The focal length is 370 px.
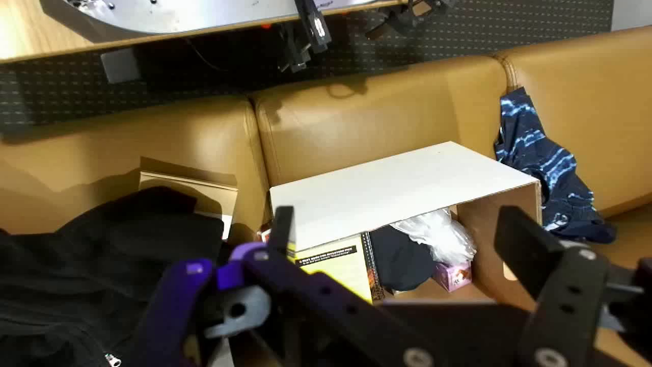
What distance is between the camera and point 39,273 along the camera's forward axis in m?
0.497

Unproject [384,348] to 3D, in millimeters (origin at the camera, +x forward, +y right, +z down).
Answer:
(71, 11, 31)

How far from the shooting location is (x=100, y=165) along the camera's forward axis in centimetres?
65.8

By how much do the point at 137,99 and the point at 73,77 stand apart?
0.536 ft

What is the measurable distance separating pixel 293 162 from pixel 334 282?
2.189 ft

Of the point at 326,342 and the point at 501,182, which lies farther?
the point at 501,182

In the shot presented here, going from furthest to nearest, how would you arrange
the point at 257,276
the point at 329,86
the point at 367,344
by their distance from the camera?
the point at 329,86 > the point at 257,276 > the point at 367,344

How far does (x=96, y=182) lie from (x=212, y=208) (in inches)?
8.06

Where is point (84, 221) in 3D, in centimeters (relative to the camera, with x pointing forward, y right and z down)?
(58.2, -37.9, 5.8)

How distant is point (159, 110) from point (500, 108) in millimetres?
738

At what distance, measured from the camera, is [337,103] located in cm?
76.2

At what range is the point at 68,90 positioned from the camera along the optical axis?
39.90 inches

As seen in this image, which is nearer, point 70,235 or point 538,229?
point 538,229

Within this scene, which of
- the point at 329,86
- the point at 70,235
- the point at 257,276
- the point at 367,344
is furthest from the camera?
the point at 329,86

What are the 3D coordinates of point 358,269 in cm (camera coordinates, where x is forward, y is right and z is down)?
(67.2, 5.6, 15.3)

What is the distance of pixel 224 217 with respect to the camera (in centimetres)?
68.4

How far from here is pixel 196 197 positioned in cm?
67.0

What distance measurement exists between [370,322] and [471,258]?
78.0cm

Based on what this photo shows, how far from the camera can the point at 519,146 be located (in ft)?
2.890

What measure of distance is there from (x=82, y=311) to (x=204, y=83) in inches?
30.07

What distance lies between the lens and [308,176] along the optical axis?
77.2cm

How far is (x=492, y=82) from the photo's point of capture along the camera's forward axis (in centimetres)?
85.4
